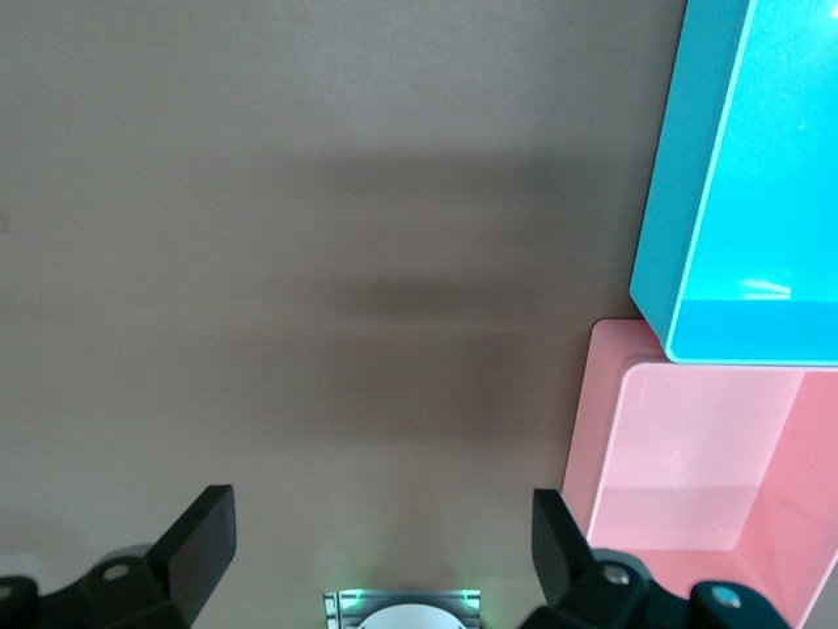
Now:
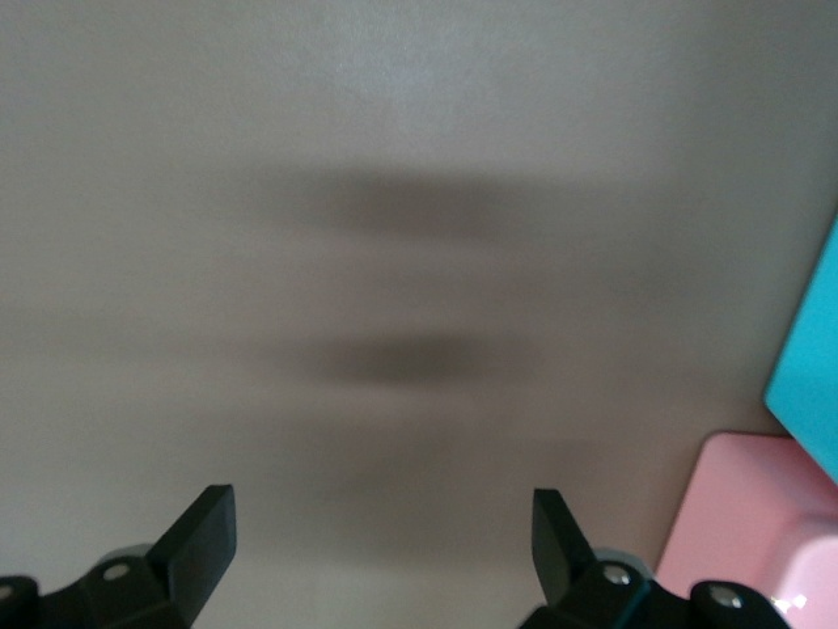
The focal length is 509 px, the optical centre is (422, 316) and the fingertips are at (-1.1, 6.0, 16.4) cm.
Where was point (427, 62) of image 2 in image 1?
[369, 71]
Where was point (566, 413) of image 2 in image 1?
[493, 315]
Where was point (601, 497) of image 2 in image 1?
[527, 375]
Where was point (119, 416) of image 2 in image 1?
[181, 346]
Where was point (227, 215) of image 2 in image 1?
[245, 196]
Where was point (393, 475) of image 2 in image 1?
[376, 374]
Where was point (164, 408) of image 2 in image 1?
[212, 339]
